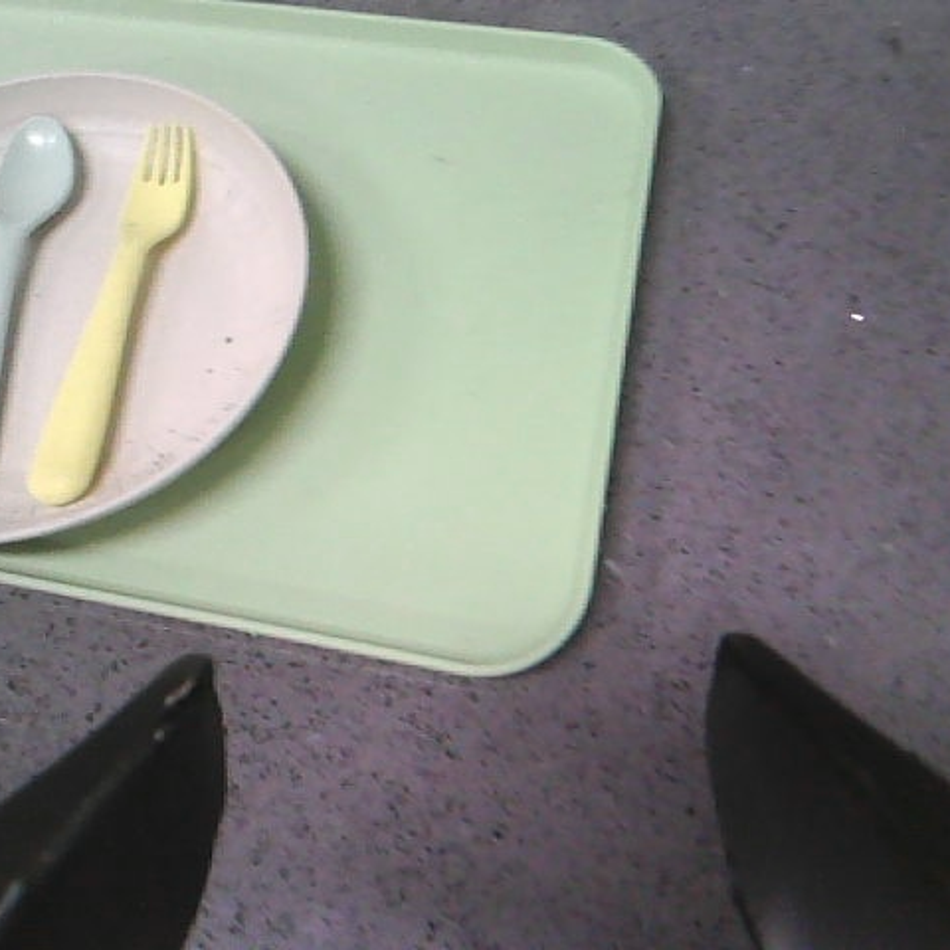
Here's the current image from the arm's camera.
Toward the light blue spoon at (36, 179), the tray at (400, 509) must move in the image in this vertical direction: up.
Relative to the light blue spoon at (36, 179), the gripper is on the right.
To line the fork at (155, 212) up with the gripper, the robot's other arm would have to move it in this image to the right.
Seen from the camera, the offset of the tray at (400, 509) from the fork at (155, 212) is 0.10m to the right, 0.11m down and 0.05m back.
